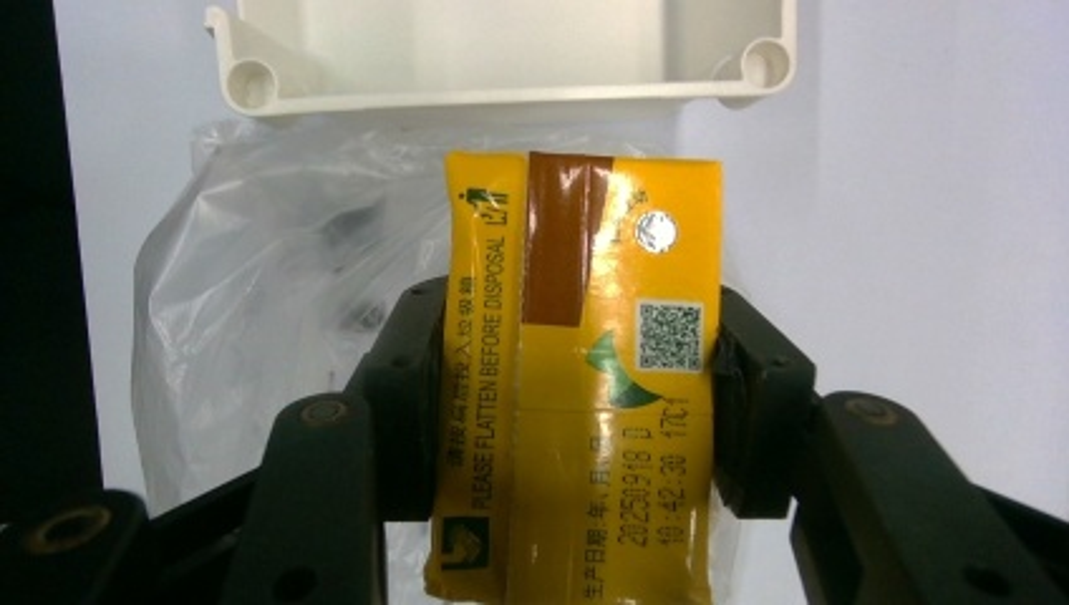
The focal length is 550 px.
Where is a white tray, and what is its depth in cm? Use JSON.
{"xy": [596, 56], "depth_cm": 25.5}
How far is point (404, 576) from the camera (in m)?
0.274
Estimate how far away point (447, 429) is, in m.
0.084
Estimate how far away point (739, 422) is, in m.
0.078
